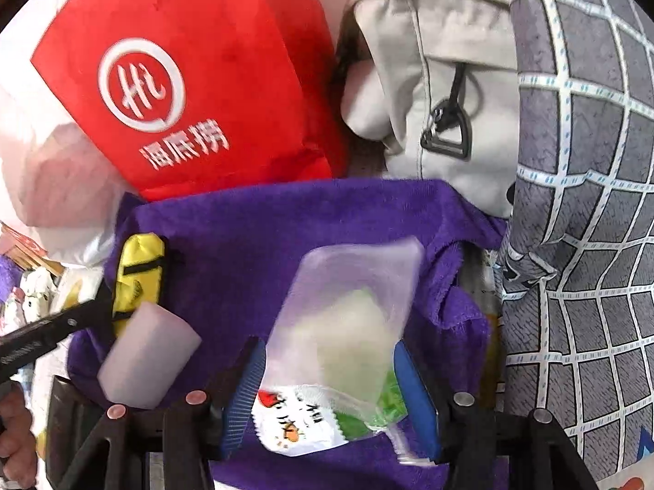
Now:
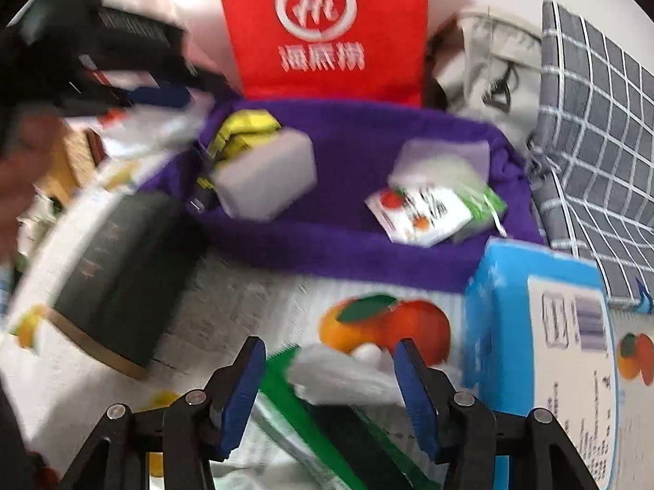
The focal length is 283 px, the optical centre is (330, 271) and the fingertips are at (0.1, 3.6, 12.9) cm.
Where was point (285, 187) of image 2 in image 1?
[160, 372]
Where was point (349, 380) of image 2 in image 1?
out of view
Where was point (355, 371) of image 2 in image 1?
out of view
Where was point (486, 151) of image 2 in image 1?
[415, 259]
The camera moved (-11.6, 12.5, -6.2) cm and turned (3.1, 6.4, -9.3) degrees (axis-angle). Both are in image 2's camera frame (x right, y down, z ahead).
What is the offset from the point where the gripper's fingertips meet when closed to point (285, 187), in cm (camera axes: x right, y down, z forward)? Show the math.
Same point in image 1: (160, 372)
Lens distortion: too large to triangulate
Depth by eye ≈ 21.3 cm
Right of the camera ≈ -3.5 cm
Down from the camera ≈ -6.6 cm
Offset = (right, down, depth) - fingertips = (-3.5, -6.6, 21.3) - (0.1, 3.6, 12.9) = (-3.6, -10.2, 8.4) cm
Between the fingers? no
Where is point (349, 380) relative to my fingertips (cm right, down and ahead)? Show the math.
Same point in image 1: out of view, so can't triangulate
Depth by eye ≈ 13.0 cm
Right of the camera ≈ 0.9 cm
Down from the camera ≈ 5.3 cm
Offset = (right, down, depth) - fingertips = (0.9, 5.3, 13.0) - (0.1, 3.6, 12.9) = (0.8, 1.7, 0.1) cm
Between the fingers? maybe
